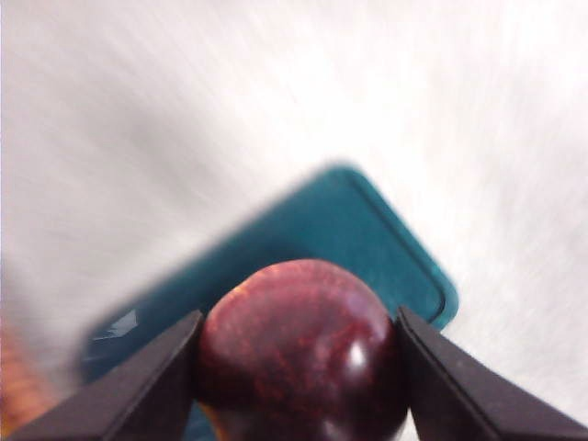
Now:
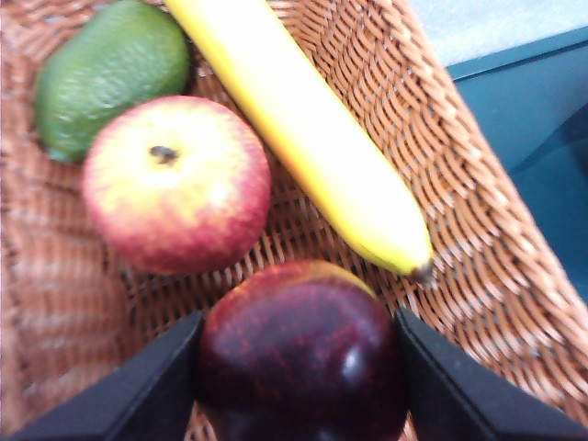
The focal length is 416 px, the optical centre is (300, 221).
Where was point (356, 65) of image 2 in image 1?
out of view
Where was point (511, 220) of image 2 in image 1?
out of view
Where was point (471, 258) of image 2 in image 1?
out of view
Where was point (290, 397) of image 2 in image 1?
moved
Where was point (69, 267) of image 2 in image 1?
out of view
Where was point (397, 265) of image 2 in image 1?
out of view
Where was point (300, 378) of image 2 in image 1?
moved
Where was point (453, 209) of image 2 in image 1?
out of view
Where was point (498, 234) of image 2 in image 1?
out of view
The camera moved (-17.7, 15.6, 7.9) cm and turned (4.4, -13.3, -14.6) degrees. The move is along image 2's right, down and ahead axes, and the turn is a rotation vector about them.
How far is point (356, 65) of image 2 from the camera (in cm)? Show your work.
In image 1: out of view, so can't triangulate
Estimated depth ≈ 21.4 cm
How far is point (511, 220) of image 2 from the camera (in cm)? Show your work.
In image 1: out of view, so can't triangulate
Estimated depth ≈ 15.6 cm
